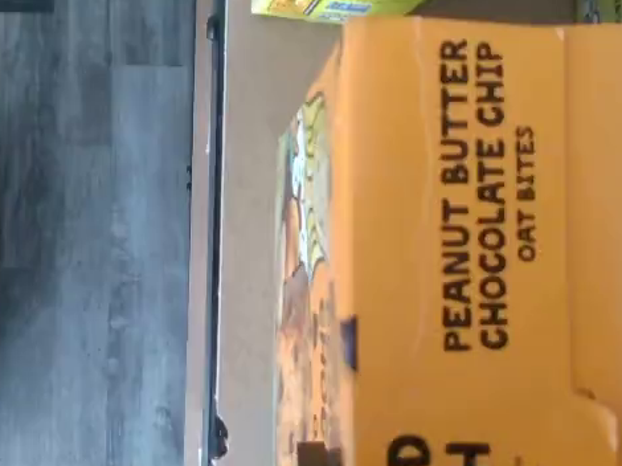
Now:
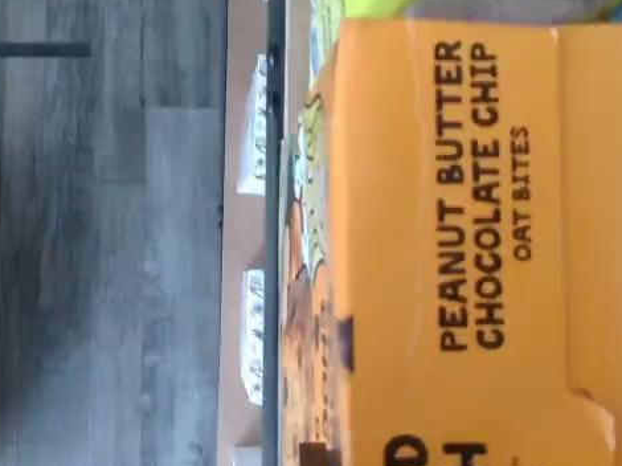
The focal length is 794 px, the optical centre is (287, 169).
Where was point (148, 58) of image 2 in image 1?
[115, 15]
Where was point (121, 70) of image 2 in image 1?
[86, 27]
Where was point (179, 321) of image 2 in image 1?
[146, 284]
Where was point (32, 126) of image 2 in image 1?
out of view
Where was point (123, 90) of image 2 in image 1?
[88, 47]
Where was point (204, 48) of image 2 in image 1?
[172, 4]
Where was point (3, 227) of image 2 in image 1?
out of view
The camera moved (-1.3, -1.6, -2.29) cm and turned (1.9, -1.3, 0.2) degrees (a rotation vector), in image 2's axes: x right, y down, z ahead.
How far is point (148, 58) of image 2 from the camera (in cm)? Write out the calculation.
Same point in image 1: (115, 15)
Lens distortion: small
Corrected for the turn = (115, 15) rotated by (-1.9, 1.3, -0.2) degrees = (134, 43)
Shift in y = 43 - 58 = -15 px
Pixels from centre = 43 - 169 = -126 px
Depth = (focal length * move down - pixels from centre * move ahead) / shift = (794 * (-1.6) - (-126) * (-2.29)) / (-15) = (-1270.4 - 288.54) / (-15) = -1558.94 / (-15) = 103.9 cm
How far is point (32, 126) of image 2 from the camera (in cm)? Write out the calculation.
Same point in image 1: out of view, so can't triangulate
Depth by eye ≈ 100.1 cm
